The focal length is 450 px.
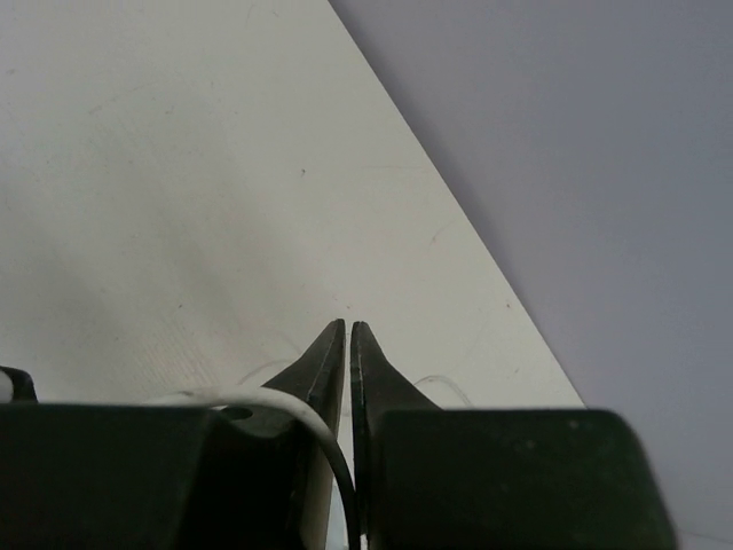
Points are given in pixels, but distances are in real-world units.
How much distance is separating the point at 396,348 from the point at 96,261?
29.3cm

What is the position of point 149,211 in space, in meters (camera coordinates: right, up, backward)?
(-0.193, 0.063, -0.397)

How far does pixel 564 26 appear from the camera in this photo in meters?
0.395

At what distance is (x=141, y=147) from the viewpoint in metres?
0.407

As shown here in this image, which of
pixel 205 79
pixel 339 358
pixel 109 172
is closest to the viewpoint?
pixel 339 358

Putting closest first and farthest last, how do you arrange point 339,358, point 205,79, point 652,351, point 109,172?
point 339,358 → point 109,172 → point 205,79 → point 652,351

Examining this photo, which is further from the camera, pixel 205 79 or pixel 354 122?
pixel 354 122

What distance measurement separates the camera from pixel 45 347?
13.32 inches

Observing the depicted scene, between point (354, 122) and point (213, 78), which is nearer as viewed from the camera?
point (213, 78)

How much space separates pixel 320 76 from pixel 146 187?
0.242 m

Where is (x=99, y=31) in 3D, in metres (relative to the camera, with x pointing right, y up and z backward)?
(-0.250, 0.233, -0.413)

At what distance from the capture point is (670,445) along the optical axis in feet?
1.781

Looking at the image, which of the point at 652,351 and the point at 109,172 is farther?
the point at 652,351

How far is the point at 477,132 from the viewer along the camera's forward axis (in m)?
0.514

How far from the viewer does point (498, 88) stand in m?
0.468

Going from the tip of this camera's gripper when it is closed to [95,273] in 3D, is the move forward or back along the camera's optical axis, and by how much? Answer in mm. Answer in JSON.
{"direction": "forward", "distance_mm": 216}

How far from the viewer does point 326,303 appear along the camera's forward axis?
0.455 m

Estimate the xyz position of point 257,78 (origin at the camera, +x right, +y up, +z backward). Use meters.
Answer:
(-0.118, 0.218, -0.479)

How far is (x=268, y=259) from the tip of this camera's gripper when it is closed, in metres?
0.304

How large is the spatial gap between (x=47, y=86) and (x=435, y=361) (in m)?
0.451

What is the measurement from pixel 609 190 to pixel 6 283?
0.533 metres

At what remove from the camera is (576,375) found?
0.591 m

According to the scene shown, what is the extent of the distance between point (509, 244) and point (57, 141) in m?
0.484

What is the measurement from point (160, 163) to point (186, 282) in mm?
115

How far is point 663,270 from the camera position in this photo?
17.44 inches

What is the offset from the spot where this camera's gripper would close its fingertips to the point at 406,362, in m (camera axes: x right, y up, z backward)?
(0.048, -0.070, -0.333)

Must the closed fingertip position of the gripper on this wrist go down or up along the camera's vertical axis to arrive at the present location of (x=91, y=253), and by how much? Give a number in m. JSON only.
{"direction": "up", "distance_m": 0.040}
